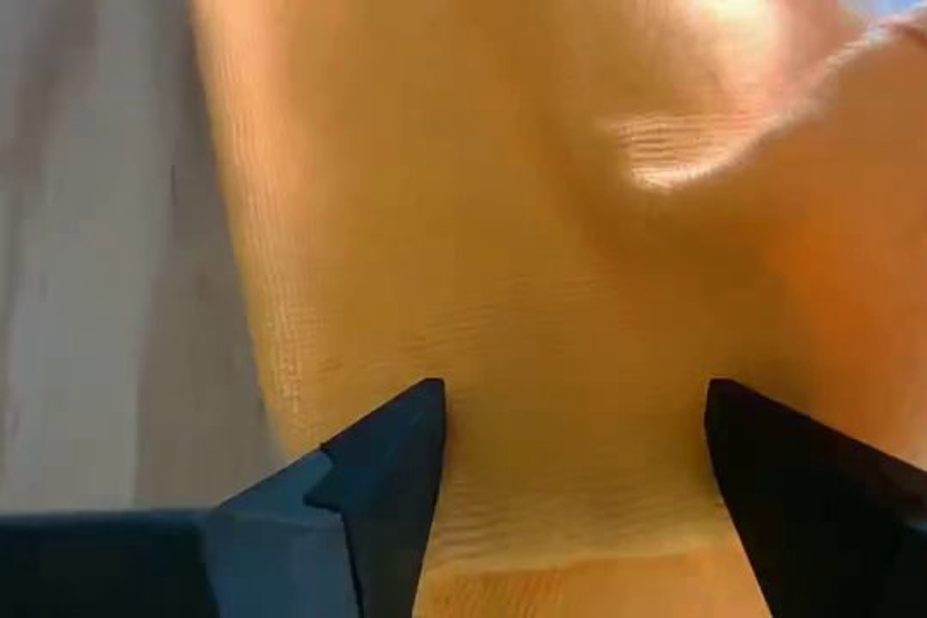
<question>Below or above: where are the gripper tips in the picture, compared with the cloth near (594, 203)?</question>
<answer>below</answer>
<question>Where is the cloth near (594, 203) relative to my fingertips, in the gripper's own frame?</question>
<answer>right: 0.3 centimeters; up: 3.3 centimeters; forward: 3.6 centimeters</answer>
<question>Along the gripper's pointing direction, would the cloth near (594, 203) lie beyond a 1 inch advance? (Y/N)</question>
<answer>Y</answer>
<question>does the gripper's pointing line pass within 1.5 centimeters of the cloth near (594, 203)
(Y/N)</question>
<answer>N</answer>
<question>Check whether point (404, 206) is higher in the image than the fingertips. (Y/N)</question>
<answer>Y</answer>
